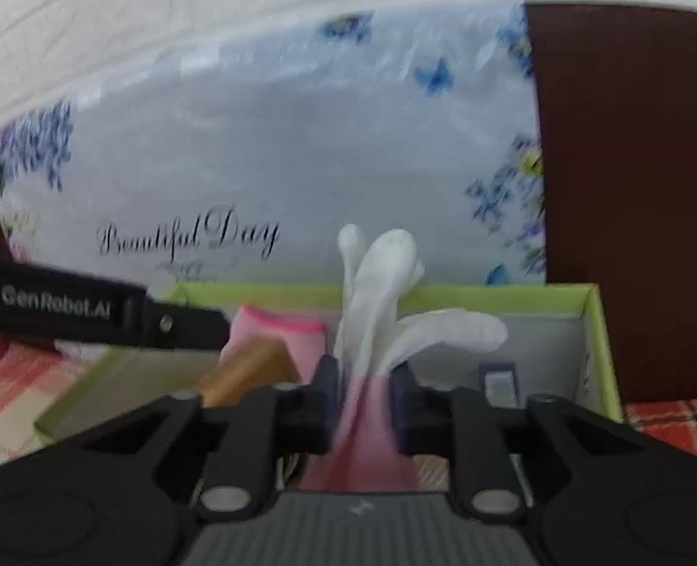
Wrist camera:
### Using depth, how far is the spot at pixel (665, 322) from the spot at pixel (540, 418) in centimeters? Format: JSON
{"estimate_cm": 21.5}

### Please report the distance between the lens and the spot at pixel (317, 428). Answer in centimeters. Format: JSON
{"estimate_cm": 9.1}

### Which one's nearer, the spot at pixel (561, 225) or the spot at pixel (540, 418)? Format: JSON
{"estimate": "spot at pixel (540, 418)"}

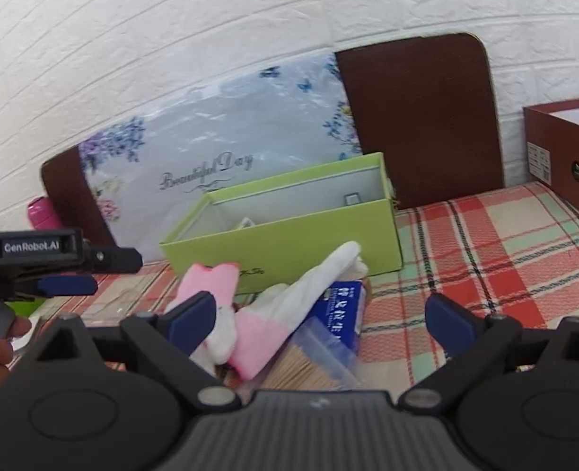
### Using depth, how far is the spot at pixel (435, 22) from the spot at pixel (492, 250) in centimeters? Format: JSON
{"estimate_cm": 32.0}

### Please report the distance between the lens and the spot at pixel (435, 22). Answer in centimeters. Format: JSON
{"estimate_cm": 39.4}

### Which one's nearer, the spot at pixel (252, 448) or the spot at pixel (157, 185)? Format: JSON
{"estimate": "spot at pixel (252, 448)"}

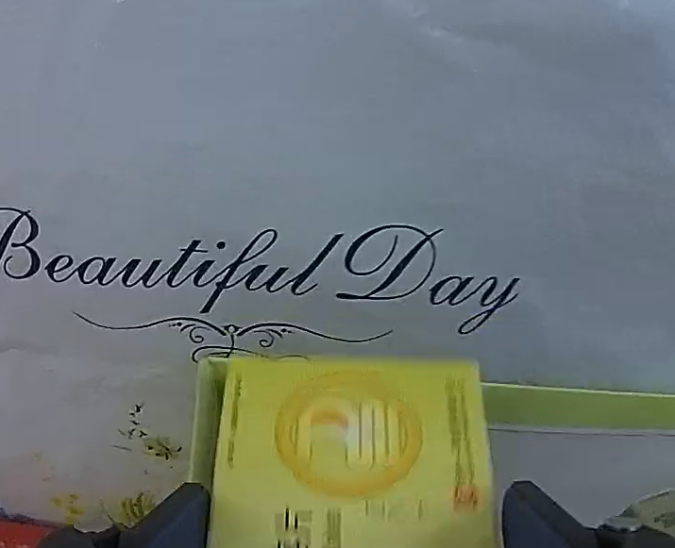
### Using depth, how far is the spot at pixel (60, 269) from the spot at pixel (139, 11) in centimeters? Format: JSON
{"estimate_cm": 8.0}

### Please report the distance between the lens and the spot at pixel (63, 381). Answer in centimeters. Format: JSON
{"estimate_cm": 22.3}

